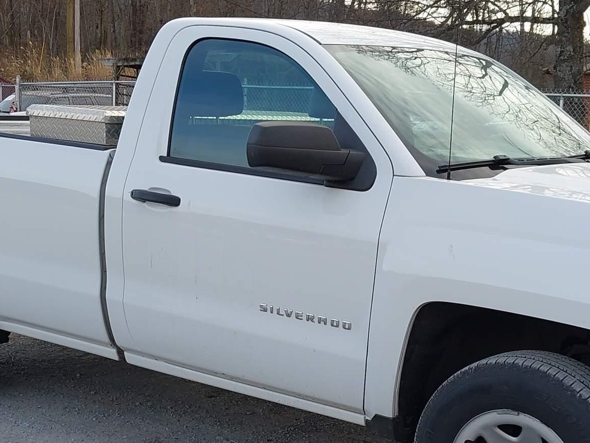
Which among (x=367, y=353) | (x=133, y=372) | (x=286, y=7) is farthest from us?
(x=286, y=7)

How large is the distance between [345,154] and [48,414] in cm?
268

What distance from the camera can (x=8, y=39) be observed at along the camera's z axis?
4268 centimetres

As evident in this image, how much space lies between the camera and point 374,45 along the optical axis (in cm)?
444

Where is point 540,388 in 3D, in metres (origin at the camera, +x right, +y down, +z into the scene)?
(0.81, 0.55, 3.21)

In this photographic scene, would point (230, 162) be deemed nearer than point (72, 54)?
Yes

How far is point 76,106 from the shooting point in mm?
5578

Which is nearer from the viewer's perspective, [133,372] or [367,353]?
[367,353]

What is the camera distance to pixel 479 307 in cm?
356

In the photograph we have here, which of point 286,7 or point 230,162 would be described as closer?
point 230,162

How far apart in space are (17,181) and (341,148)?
190 centimetres

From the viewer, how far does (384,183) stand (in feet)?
12.2

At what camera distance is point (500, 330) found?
3811 mm

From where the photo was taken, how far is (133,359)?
465cm

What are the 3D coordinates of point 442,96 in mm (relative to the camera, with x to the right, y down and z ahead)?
(631, -529, 4259)

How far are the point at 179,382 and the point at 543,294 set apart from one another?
319 cm

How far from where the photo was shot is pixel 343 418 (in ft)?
12.8

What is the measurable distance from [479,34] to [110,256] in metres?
14.5

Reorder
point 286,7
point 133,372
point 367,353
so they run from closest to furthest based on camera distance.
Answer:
point 367,353 < point 133,372 < point 286,7

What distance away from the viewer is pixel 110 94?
18.9m

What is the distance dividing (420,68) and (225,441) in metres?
2.09

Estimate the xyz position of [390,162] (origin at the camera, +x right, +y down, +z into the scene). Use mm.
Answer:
(358, -220, 3734)

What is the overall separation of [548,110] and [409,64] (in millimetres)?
899
